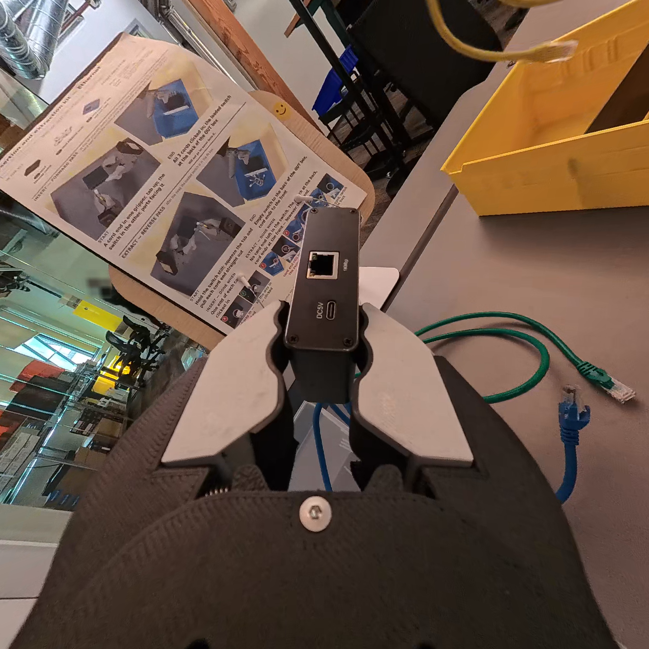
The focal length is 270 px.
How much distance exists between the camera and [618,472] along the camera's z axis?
0.653 ft

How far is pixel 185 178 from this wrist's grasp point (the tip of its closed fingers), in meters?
0.321

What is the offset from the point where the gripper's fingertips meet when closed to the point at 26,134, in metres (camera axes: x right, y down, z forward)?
(-0.399, -0.245, 0.220)

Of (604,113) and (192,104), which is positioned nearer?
(604,113)

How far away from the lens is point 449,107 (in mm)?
829

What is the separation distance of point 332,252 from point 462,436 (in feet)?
0.285

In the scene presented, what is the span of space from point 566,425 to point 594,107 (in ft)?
1.514

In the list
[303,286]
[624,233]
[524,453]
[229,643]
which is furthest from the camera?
[624,233]

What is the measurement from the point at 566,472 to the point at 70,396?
5132 mm

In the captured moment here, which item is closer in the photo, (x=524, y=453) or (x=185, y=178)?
(x=524, y=453)

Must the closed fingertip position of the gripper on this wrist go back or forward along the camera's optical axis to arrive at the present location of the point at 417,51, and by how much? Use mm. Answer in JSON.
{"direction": "forward", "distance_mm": 655}

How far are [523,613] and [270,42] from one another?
19.308 ft

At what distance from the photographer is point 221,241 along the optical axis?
358 millimetres

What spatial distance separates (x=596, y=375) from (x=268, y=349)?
0.278 meters

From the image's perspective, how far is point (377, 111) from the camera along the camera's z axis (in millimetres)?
2153

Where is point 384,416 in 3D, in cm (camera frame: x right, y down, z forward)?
(1.6, 2.4, 7.2)

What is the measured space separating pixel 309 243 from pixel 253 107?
361mm

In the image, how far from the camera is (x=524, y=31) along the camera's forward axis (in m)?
0.706

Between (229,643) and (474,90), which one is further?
(474,90)

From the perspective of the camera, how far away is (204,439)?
0.067 meters

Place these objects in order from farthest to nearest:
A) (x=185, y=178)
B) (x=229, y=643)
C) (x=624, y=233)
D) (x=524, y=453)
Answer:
(x=185, y=178) > (x=624, y=233) > (x=524, y=453) > (x=229, y=643)

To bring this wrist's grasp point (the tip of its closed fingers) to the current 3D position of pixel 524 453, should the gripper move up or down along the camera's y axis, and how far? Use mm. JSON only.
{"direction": "down", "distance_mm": 39}

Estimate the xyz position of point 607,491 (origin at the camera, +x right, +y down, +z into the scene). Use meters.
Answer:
(0.205, 0.121, 0.197)

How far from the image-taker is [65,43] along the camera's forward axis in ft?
8.571

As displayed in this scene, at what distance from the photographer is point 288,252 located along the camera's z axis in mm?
379

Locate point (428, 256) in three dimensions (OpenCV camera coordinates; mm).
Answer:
(174, -115, 458)

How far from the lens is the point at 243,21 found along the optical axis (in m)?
3.840
